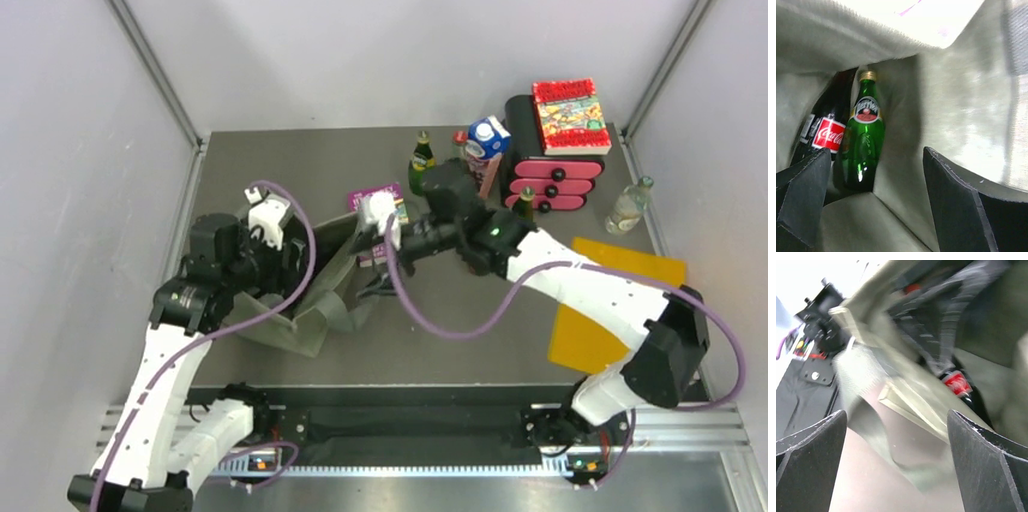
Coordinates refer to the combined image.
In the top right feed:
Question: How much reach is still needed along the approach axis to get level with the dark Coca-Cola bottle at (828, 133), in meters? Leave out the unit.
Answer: 0.10

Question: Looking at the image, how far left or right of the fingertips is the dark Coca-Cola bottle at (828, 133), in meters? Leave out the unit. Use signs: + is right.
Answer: -0.07

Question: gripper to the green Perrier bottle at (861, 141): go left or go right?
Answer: left

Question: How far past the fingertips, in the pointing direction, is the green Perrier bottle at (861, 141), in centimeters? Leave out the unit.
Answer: 10

